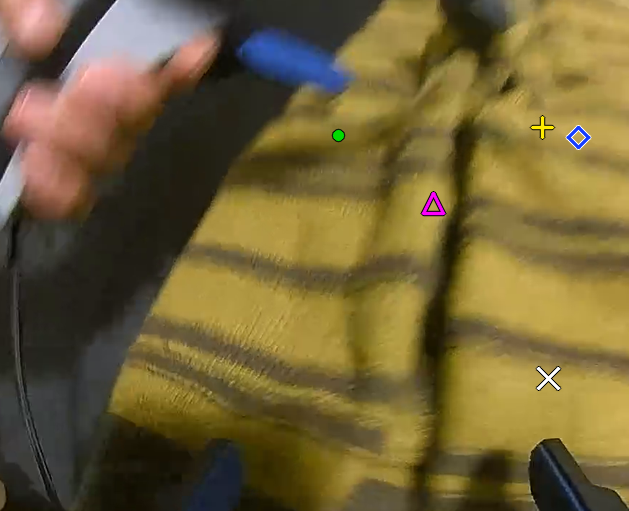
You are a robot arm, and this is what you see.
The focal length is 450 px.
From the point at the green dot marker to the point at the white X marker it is 163 millimetres.
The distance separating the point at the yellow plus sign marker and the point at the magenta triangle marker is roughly 75 millimetres.
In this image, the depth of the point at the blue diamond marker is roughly 182 millimetres.
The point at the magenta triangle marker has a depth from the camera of 176 millimetres.
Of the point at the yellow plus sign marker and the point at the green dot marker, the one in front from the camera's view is the point at the yellow plus sign marker.
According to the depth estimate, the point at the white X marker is 127 millimetres from the camera.
